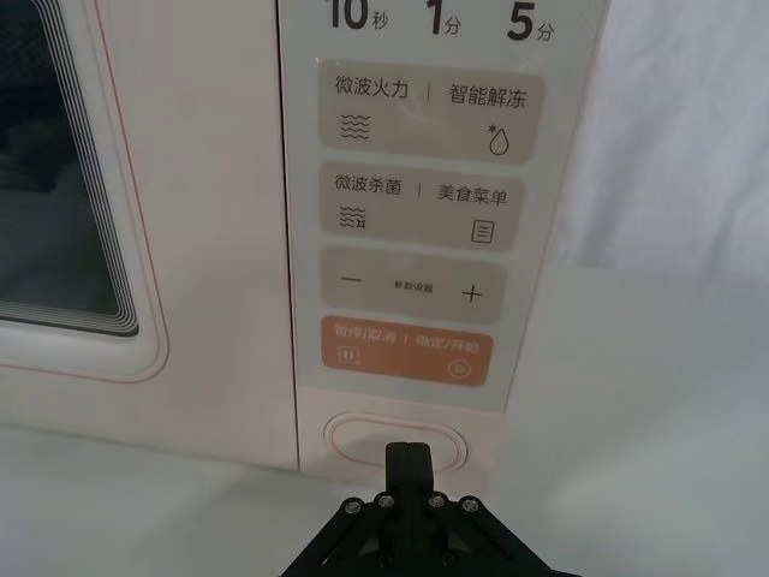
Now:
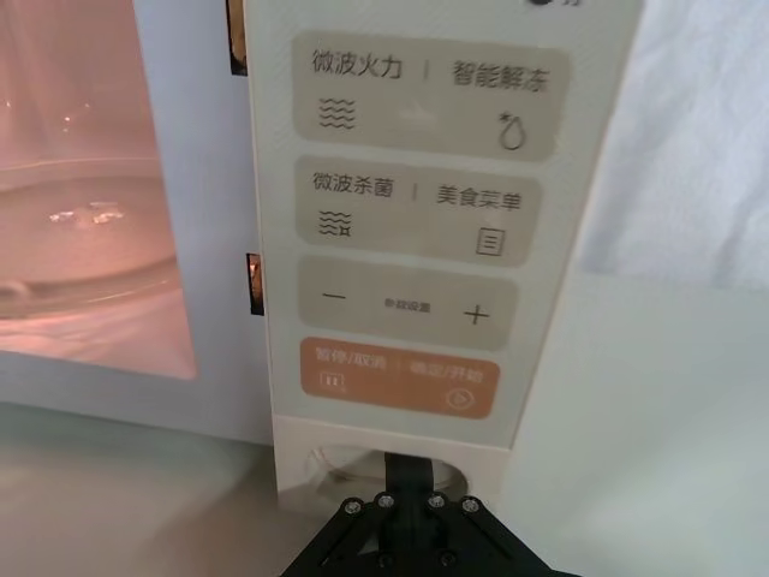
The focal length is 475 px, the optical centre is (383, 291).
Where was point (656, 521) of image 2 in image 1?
[639, 486]
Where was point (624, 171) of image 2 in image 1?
[617, 170]
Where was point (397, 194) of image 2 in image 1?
[404, 192]
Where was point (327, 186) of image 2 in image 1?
[346, 186]
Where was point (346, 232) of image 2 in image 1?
[362, 224]
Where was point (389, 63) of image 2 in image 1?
[398, 85]
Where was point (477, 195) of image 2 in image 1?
[471, 192]
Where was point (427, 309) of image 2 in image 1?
[430, 289]
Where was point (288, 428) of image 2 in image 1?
[310, 398]
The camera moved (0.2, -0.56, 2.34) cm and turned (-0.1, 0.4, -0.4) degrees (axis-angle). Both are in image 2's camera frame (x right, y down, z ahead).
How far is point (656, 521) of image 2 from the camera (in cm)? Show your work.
In image 1: (639, 486)
Lens distortion: small
With the camera's turn undone = (639, 486) rotated by (0.1, -0.4, 0.4) degrees = (633, 486)
Parallax in y = 486 - 521 = -35 px
Pixels from centre = 486 - 291 = 195 px
Depth = (focal length * move down - pixels from centre * move ahead) / parallax = (475 * (-0.56) - 195 * 2.34) / (-35) = (-266 - 456.3) / (-35) = -722.3 / (-35) = 20.6 cm
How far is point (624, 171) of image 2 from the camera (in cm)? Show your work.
In image 1: (617, 170)
Lens distortion: small
With the camera's turn undone = (617, 170) rotated by (0.1, -0.4, 0.4) degrees = (614, 171)
Parallax in x = 614 - 624 = -10 px
Pixels from centre = 614 - 383 = 231 px
Depth = (focal length * move right - pixels from centre * move ahead) / parallax = (475 * 0.2 - 231 * 2.34) / (-10) = (95 - 540.54) / (-10) = -445.54 / (-10) = 44.6 cm
